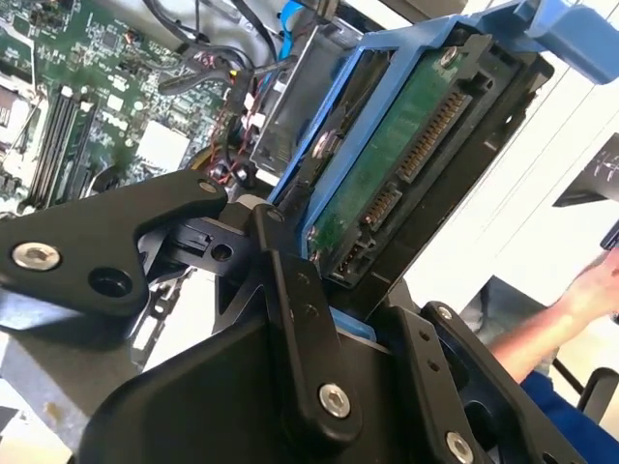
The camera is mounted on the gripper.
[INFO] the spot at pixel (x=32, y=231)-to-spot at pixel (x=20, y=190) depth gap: 368 mm.
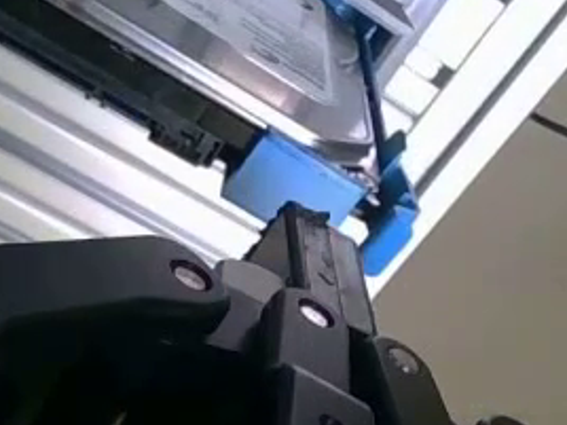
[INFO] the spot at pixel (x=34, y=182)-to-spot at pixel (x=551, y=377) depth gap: 1111 mm.
